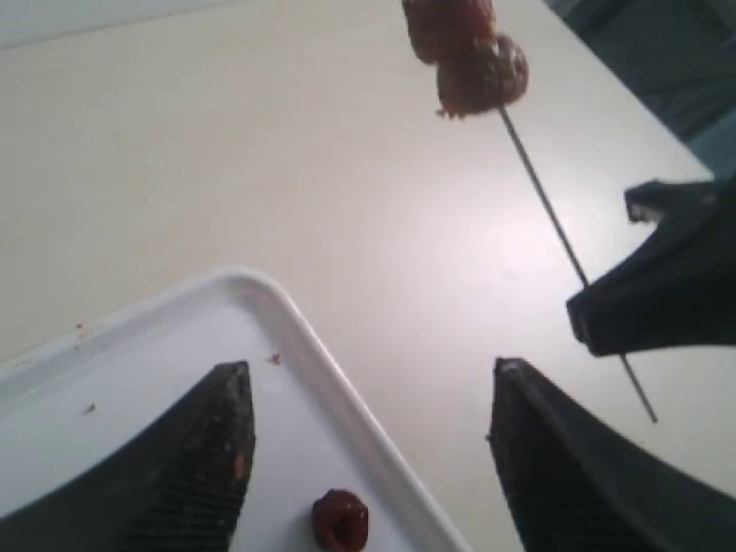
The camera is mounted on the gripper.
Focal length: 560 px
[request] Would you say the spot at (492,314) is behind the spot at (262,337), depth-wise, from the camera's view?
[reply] Yes
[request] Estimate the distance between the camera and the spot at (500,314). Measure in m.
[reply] 0.380
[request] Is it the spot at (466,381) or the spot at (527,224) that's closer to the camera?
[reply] spot at (466,381)
